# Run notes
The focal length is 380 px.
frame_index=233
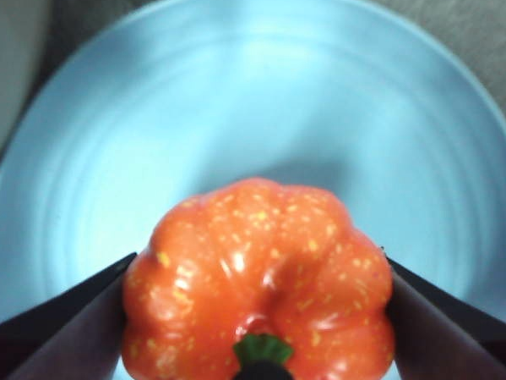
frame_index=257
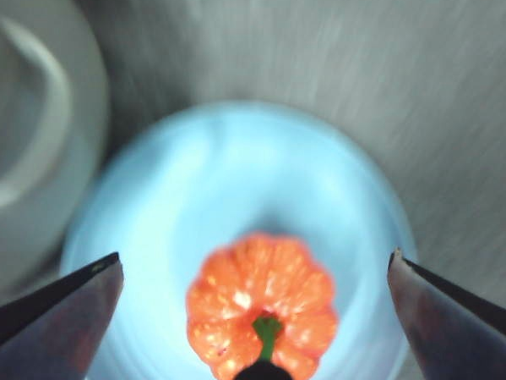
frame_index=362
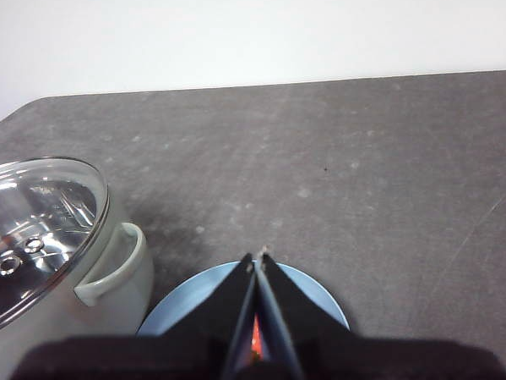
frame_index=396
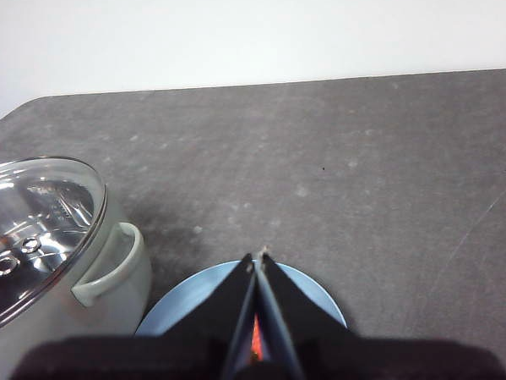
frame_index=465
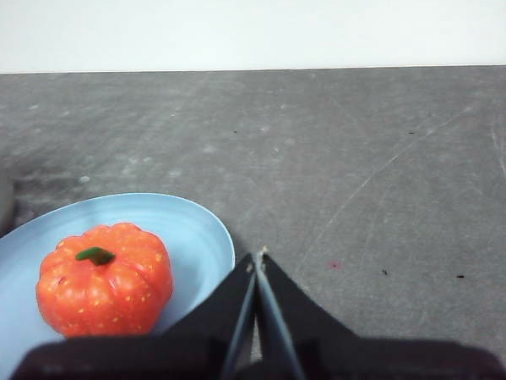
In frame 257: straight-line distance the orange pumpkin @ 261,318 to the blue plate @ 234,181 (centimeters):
9.9
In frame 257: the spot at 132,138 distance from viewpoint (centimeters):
26.2
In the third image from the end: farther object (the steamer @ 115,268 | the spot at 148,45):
spot at 148,45
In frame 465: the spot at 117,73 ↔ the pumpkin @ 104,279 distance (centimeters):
66.4
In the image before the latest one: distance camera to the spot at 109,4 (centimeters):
78.0
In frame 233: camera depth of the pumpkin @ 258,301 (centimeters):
9.4
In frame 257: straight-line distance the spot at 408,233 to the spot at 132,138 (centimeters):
19.4
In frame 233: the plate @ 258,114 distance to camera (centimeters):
16.4
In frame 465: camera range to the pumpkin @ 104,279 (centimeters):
21.8
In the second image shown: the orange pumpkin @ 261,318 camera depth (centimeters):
18.2
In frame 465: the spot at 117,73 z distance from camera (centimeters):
78.5
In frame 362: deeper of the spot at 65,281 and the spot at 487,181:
spot at 487,181
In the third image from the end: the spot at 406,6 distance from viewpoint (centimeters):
64.0
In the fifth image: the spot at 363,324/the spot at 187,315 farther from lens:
spot at 363,324
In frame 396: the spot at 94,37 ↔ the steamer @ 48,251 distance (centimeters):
57.8
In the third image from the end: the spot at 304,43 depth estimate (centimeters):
72.7
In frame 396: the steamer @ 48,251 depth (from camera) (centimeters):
43.9
